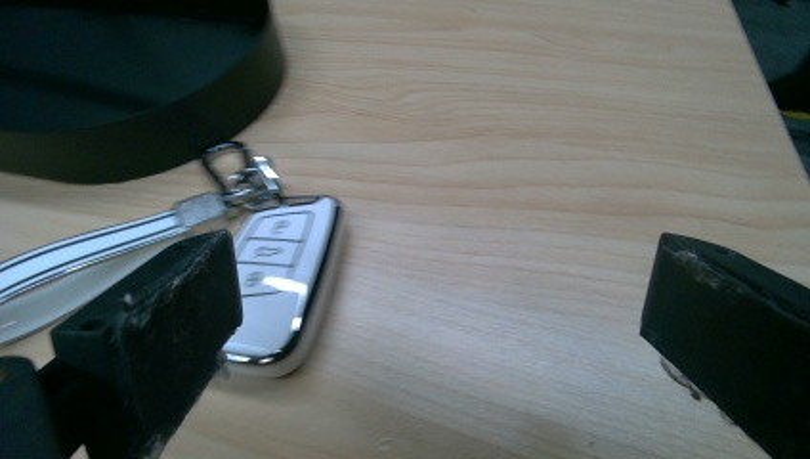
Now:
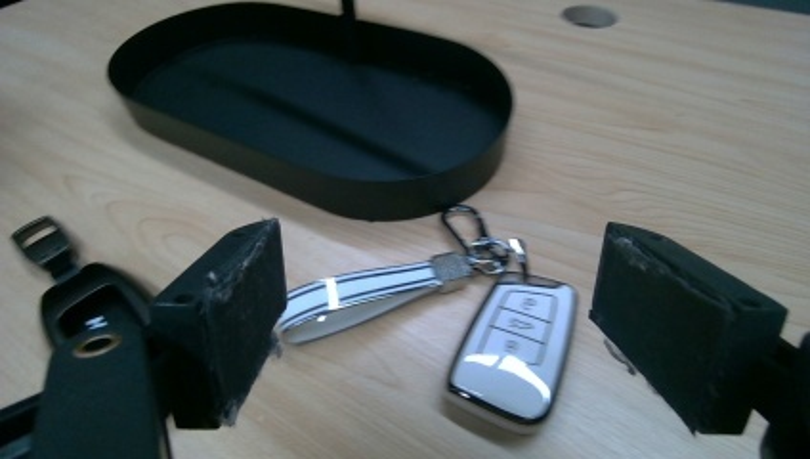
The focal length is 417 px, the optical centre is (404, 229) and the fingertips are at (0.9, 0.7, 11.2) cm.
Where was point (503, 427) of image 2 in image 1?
[254, 375]
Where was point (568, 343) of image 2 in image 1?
[323, 259]
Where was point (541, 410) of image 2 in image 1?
[287, 340]
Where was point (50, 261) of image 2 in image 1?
out of view
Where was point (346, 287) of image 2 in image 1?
[55, 256]
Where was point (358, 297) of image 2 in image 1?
[67, 265]
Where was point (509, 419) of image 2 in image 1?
[252, 363]
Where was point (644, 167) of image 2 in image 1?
[435, 65]
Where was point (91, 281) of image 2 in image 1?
out of view
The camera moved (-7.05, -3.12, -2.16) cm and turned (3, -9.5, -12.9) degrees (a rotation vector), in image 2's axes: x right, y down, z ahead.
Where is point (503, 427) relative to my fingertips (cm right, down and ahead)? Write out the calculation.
In image 1: (254, 375)
Lens distortion: small
Corrected for the turn = (254, 375) rotated by (-3, 9.5, 12.9) degrees = (296, 363)
Parallax in x = 296 - 503 = -207 px
Pixels from centre = 296 - 404 = -108 px
Depth = (focal length × move right - pixels from centre × move ahead) / parallax = (417 × (-7.05) - (-108) × (-2.16)) / (-207) = (-2939.85 - 233.28) / (-207) = -3173.13 / (-207) = 15.3 cm
Right of the camera = (x - centre x) × depth / focal length = (503 - 404) × 15.3 / 417 = 3.6 cm
Down from the camera = (y - centre y) × depth / focal length = (427 - 229) × 15.3 / 417 = 7.3 cm
From the fingertips = (right, down, depth) - fingertips = (3.6, 7.3, 15.3) - (0.9, 0.7, 11.2) = (2.7, 6.6, 4.1) cm
If I closed now, would that point be between the fingertips? no
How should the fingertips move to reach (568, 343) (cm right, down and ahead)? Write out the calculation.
In image 1: (323, 259)
Lens distortion: small
Corrected for the turn = (323, 259) rotated by (-3, 9.5, 12.9) degrees = (385, 269)
Parallax in x = 385 - 568 = -183 px
Pixels from centre = 385 - 404 = -19 px
Depth = (focal length × move right - pixels from centre × move ahead) / parallax = (417 × (-7.05) - (-19) × (-2.16)) / (-183) = (-2939.85 - 41.04) / (-183) = -2980.89 / (-183) = 16.3 cm
Right of the camera = (x - centre x) × depth / focal length = (568 - 404) × 16.3 / 417 = 6.4 cm
Down from the camera = (y - centre y) × depth / focal length = (343 - 229) × 16.3 / 417 = 4.5 cm
From the fingertips = (right, down, depth) - fingertips = (6.4, 4.5, 16.3) - (0.9, 0.7, 11.2) = (5.5, 3.8, 5.1) cm
If I closed now, would that point be between the fingertips? no
